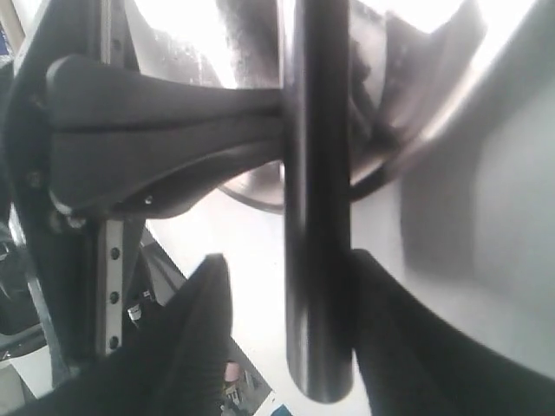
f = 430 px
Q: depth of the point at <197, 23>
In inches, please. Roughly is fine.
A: around 7 inches
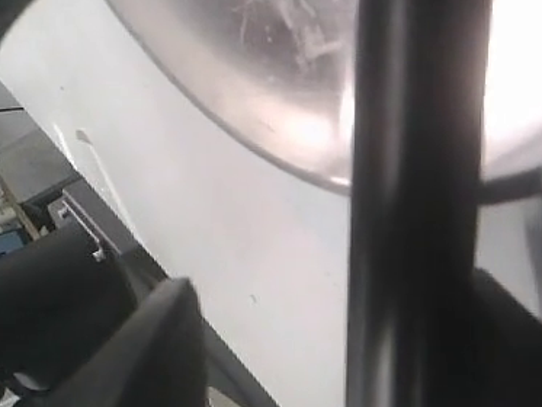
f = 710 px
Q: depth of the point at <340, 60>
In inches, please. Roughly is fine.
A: around 6 inches
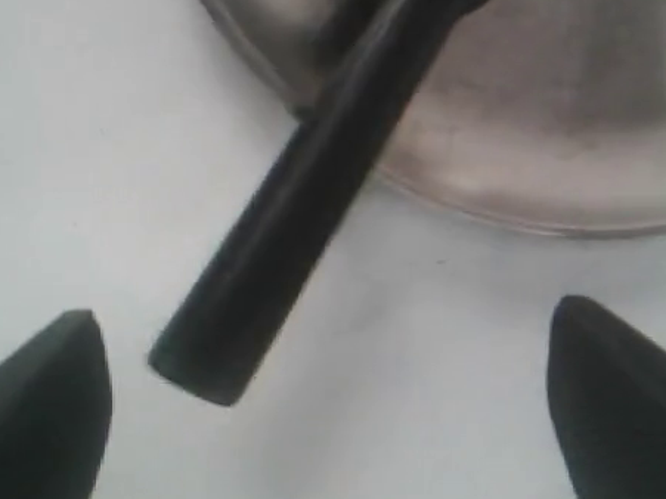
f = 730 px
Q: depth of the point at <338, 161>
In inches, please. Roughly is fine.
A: around 5 inches
